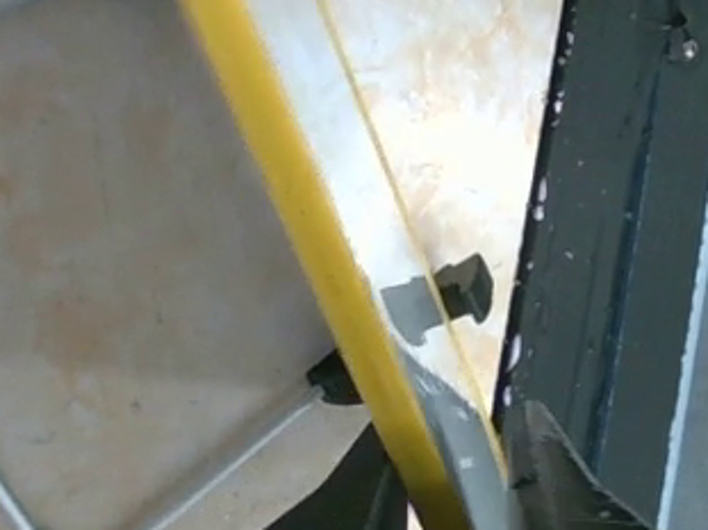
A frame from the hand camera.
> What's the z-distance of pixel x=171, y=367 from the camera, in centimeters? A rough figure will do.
31
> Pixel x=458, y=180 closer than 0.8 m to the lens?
yes
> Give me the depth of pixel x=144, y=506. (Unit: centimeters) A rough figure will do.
30
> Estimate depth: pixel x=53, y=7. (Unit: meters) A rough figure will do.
0.28
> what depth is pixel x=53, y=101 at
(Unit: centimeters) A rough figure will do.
28
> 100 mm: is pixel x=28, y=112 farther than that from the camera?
yes
